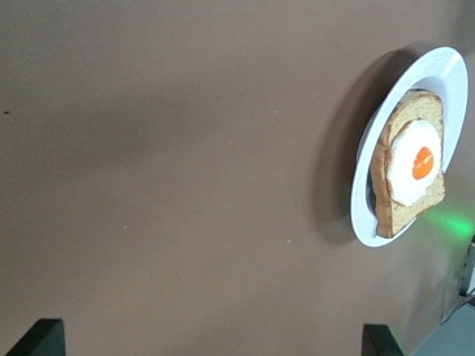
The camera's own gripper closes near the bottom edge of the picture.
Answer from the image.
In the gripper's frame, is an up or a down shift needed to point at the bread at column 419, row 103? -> up
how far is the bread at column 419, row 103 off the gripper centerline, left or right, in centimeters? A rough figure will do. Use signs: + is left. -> -19
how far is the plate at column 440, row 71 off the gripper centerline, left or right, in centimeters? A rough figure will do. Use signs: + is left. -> -21
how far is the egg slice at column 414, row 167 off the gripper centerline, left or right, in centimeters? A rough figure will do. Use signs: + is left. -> -18
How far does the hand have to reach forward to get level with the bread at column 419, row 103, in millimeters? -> 361
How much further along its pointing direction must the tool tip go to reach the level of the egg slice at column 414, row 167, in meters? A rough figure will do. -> 0.36
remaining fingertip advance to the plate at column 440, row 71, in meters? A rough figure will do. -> 0.37
